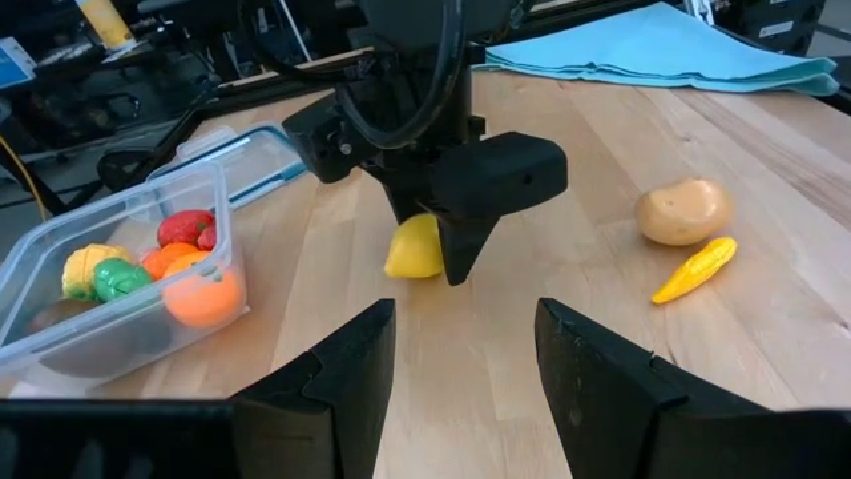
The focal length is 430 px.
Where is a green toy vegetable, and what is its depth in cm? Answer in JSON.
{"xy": [122, 278], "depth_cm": 30.1}
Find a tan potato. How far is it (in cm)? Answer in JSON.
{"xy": [684, 210], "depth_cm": 26.5}
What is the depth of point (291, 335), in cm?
29.6
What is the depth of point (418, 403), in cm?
23.8
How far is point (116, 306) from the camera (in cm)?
25.8
